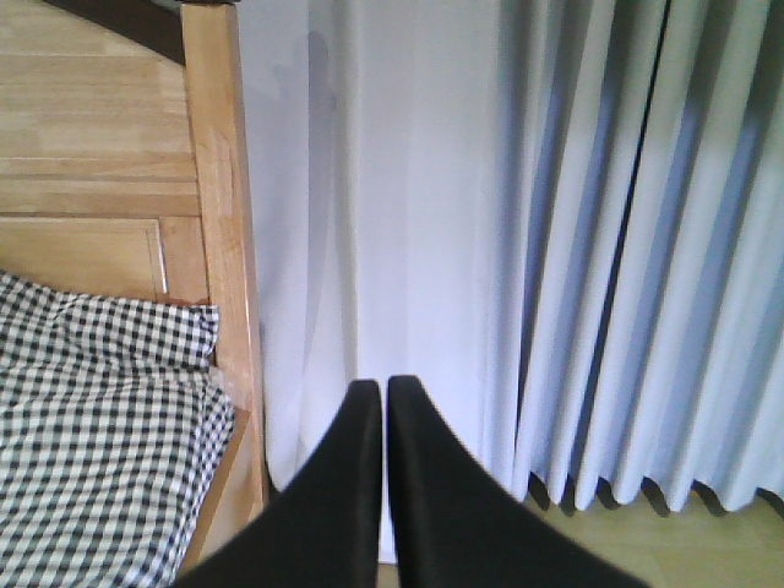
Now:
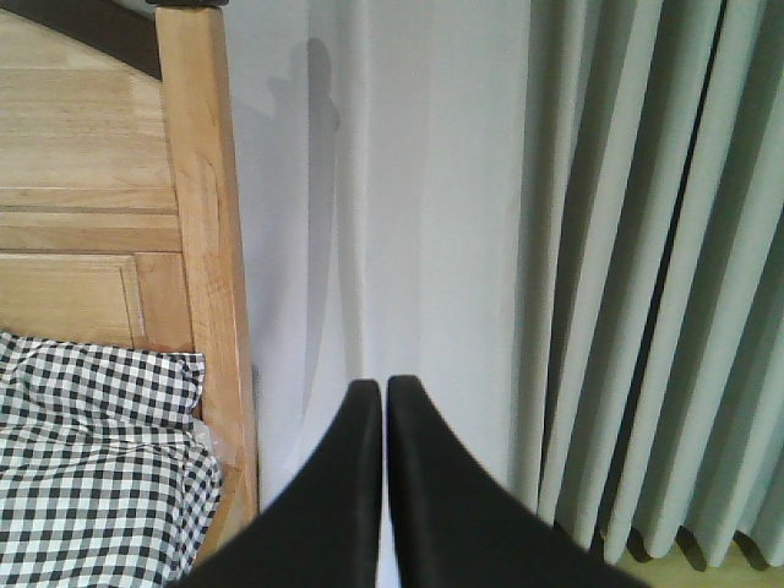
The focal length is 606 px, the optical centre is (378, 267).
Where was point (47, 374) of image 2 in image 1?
[83, 321]
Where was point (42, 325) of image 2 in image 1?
[77, 279]
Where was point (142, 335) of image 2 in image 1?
[164, 288]
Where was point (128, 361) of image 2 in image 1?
[152, 312]
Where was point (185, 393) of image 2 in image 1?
[202, 340]
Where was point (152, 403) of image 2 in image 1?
[174, 348]
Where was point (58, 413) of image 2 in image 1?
[93, 354]
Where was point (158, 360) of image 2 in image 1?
[179, 312]
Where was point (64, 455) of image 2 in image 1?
[102, 385]
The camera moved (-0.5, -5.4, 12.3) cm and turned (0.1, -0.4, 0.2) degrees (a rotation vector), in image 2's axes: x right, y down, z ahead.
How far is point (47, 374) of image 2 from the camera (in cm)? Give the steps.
Match in image 1: (83, 321)
Lens distortion: small
With the camera's turn undone = (83, 321) rotated by (-0.1, 0.4, -0.2) degrees = (88, 323)
Disparity in y = 323 - 374 = -51 px
Pixels from centre = 323 - 267 = 56 px
Depth = (focal length * move down - pixels from centre * move ahead) / disparity = (606 * (-5.4) - 56 * 12.3) / (-51) = (-3272.4 - 688.8) / (-51) = -3961.2 / (-51) = 77.7 cm
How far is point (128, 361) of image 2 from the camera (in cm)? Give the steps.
Match in image 1: (152, 312)
Lens distortion: small
With the camera's turn undone = (152, 312) rotated by (-0.1, 0.4, -0.2) degrees = (157, 314)
Disparity in y = 314 - 361 = -47 px
Pixels from centre = 314 - 267 = 47 px
Depth = (focal length * move down - pixels from centre * move ahead) / disparity = (606 * (-5.4) - 47 * 12.3) / (-47) = (-3272.4 - 578.1) / (-47) = -3850.5 / (-47) = 81.9 cm
